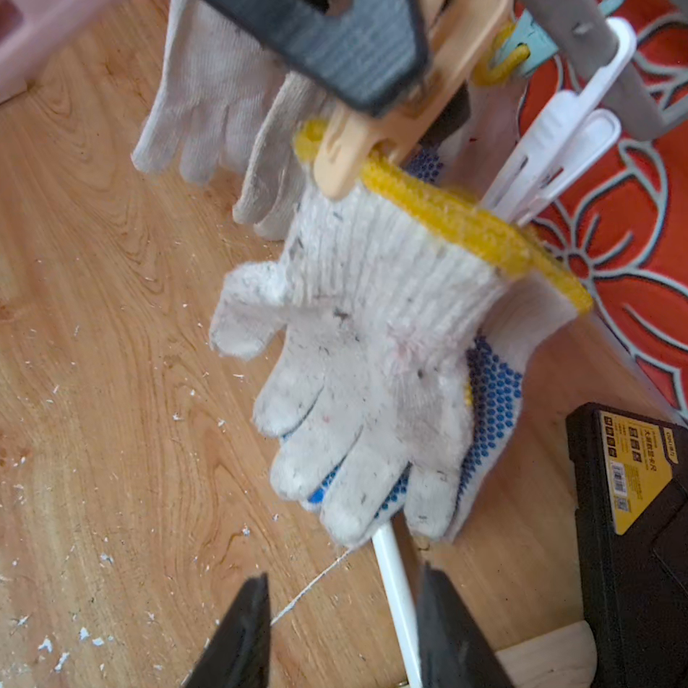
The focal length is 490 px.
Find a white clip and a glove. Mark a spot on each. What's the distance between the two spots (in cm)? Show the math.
White clip: at (573, 130), depth ≈ 15.4 cm
Glove: at (390, 274), depth ≈ 11.8 cm
Difference in the image plane ≈ 7.7 cm
Depth difference = 15.4 - 11.8 = 3.6 cm
Distance = √(difference in the image plane² + depth difference²) = √(7.7² + 3.6²) = 8.5 cm
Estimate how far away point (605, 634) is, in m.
0.278
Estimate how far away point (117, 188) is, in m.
0.390
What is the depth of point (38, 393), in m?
0.301
